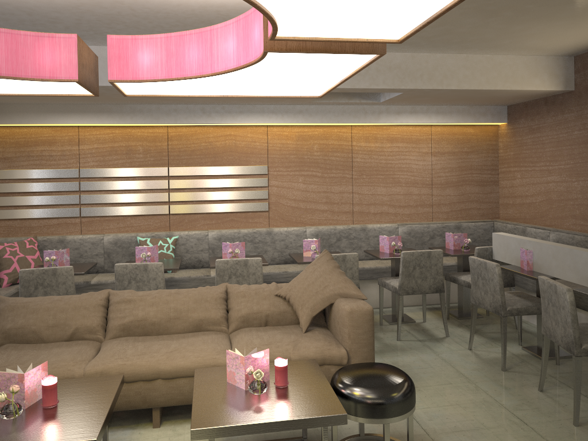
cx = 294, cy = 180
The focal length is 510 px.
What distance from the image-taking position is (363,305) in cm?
311

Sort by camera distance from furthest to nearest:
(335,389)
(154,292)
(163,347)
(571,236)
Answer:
(571,236) > (154,292) > (163,347) > (335,389)

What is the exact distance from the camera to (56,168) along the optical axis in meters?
5.26

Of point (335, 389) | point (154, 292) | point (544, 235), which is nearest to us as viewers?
point (335, 389)

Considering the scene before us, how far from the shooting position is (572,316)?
9.40 feet

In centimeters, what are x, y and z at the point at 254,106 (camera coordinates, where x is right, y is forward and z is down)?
(-43, 541, -79)

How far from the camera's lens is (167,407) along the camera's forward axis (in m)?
3.15

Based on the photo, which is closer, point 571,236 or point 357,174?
point 571,236

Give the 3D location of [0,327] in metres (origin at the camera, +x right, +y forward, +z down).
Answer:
(-1.83, 3.17, 0.92)

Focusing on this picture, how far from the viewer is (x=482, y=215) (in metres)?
6.06

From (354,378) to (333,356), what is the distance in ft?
1.86

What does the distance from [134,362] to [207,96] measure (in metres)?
1.57

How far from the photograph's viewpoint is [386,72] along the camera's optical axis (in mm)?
4502

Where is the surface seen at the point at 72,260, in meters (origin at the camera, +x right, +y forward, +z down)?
(-2.23, 5.12, 0.81)

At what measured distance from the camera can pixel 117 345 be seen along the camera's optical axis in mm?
3129

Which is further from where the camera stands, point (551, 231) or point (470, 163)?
point (470, 163)

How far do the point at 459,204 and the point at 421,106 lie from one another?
1269 millimetres

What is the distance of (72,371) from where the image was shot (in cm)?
280

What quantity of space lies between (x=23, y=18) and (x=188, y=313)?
224cm

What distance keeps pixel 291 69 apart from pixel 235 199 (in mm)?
3414

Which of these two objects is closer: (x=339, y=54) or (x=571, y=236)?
(x=339, y=54)

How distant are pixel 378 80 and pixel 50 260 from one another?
3.27m

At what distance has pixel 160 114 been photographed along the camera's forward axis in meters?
5.24
